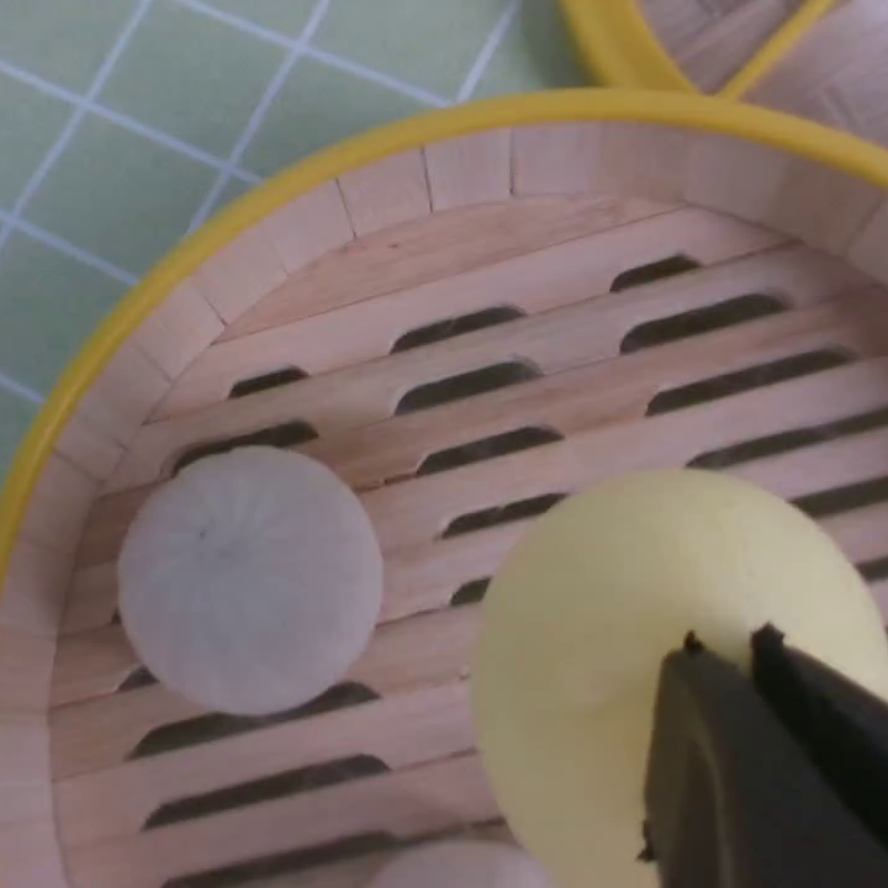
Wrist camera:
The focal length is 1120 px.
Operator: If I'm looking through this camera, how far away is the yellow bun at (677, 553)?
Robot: About 12.5 centimetres from the camera.
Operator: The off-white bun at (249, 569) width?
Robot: roughly 5.1 centimetres
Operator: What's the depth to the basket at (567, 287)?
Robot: Maybe 24.7 centimetres.
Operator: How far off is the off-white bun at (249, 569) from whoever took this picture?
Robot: 20.5 centimetres or so.
